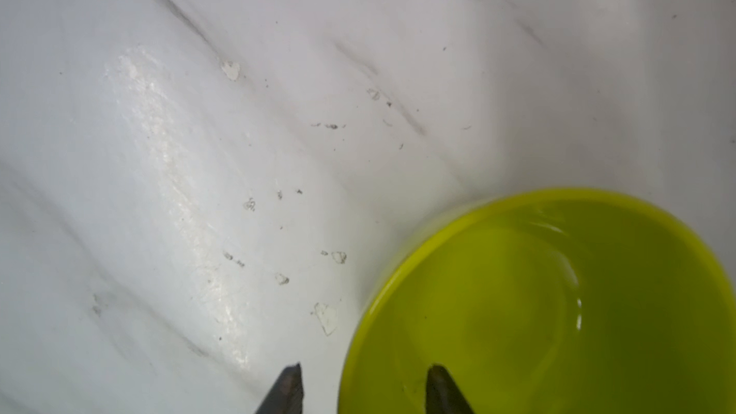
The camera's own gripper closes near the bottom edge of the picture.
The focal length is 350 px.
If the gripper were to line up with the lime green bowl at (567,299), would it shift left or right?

right

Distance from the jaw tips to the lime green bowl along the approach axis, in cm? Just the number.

4.0

